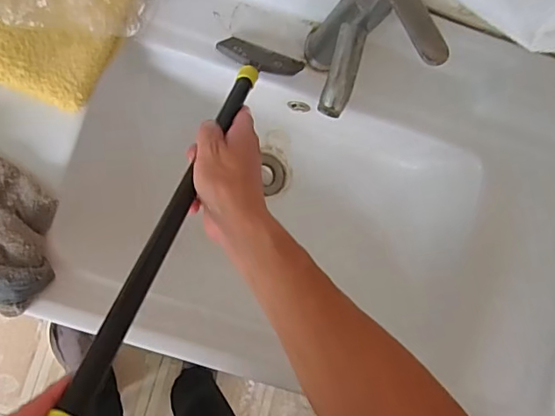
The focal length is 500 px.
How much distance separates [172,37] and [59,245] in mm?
282

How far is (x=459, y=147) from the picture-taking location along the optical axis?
0.67 m

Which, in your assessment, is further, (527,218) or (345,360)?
(527,218)

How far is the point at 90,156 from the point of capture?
1.869ft

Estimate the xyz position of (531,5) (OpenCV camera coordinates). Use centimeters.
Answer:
(15.9, -13.0, 34.1)

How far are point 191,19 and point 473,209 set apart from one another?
43.0 centimetres

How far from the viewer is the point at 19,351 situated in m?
1.26

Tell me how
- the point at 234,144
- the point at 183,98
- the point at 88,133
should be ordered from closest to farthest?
the point at 234,144 → the point at 88,133 → the point at 183,98

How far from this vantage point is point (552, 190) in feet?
2.26

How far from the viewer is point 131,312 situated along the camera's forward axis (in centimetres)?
35.0

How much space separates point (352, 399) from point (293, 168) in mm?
417

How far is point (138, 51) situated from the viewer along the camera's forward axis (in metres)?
0.58

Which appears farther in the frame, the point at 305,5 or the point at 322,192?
the point at 322,192

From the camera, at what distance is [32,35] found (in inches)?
19.76

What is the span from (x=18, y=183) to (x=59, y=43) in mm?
160

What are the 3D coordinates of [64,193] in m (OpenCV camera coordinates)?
(-0.246, -0.017, 0.547)

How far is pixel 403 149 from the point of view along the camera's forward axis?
0.70 m

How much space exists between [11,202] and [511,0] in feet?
1.58

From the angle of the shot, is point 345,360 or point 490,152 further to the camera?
point 490,152

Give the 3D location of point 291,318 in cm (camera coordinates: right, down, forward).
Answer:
(0.8, 8.5, 39.7)

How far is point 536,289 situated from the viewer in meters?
0.68

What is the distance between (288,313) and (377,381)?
0.256 ft

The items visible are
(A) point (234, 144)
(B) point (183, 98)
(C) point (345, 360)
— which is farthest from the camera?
(B) point (183, 98)
